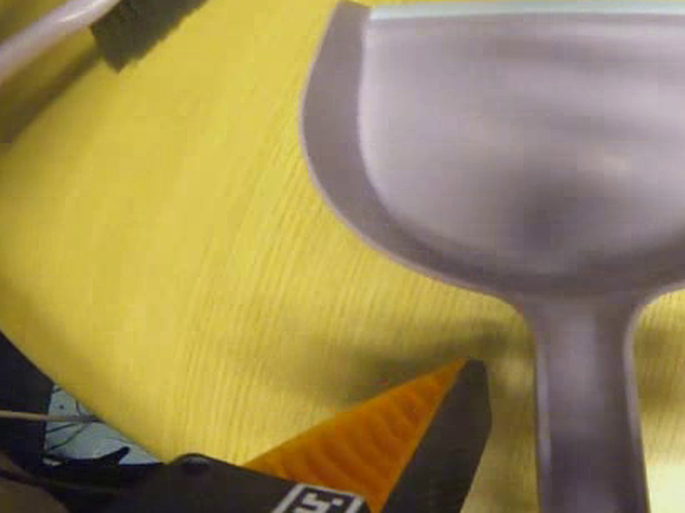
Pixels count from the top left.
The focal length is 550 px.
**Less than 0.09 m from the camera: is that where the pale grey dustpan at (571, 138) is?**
no

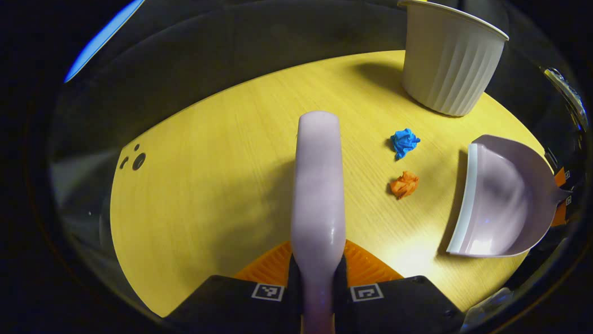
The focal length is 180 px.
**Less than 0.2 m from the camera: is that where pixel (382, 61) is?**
no

